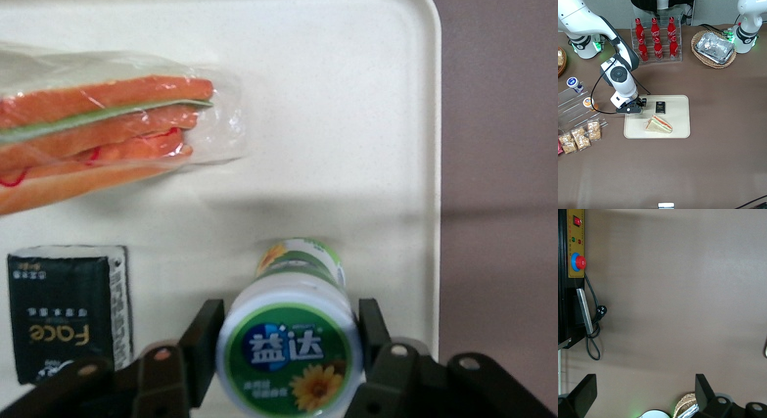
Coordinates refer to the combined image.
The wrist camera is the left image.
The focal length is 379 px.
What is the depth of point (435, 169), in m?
0.215
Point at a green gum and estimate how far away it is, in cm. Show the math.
Position in the image: (289, 336)
Edge pixels: (221, 328), (356, 328)
Span in the image = 356 − 221 = 135 px
True span ≈ 4.8 cm
Distance from the camera = focal length × true span / span in the image = 379 × 4.8 / 135 = 13.5 cm
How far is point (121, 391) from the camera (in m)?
0.097
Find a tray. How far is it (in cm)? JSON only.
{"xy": [392, 95], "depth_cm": 21.3}
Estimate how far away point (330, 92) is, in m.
0.214
